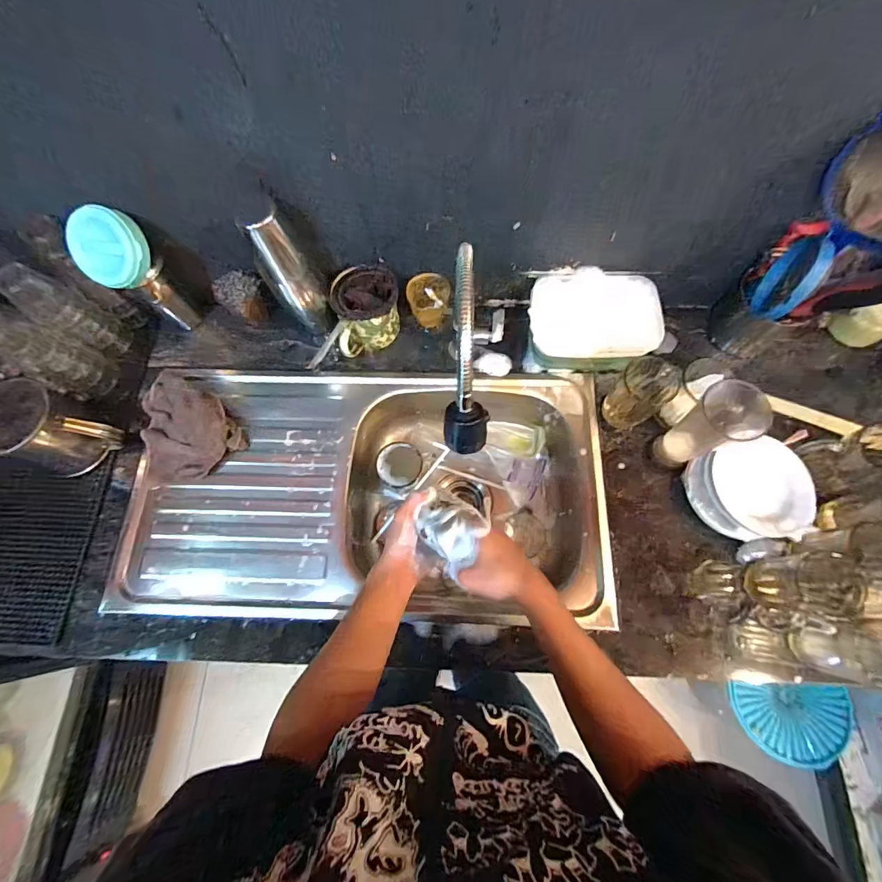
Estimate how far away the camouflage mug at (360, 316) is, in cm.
69.5
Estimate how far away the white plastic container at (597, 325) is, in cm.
68.6
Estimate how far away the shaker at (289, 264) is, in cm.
64.5
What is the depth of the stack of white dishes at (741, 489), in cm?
60.8
